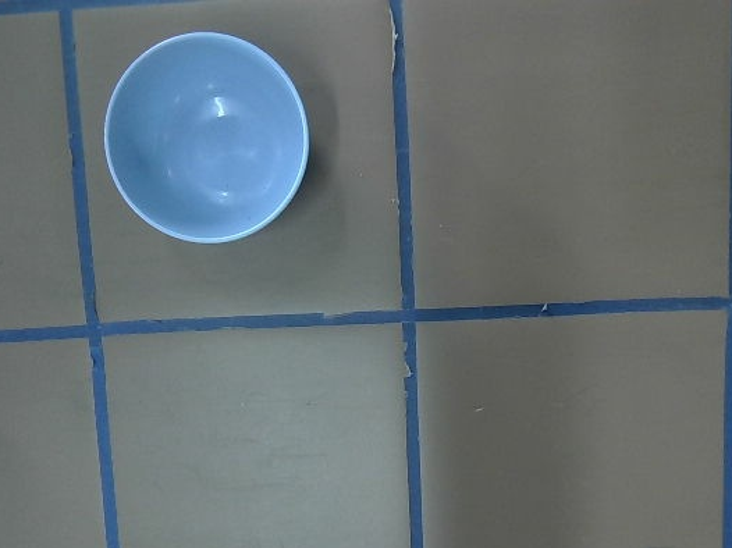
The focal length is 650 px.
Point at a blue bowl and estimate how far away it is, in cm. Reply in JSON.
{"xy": [206, 132], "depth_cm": 46.5}
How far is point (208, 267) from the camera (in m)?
0.49
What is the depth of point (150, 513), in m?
0.51
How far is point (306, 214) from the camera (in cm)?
48.0
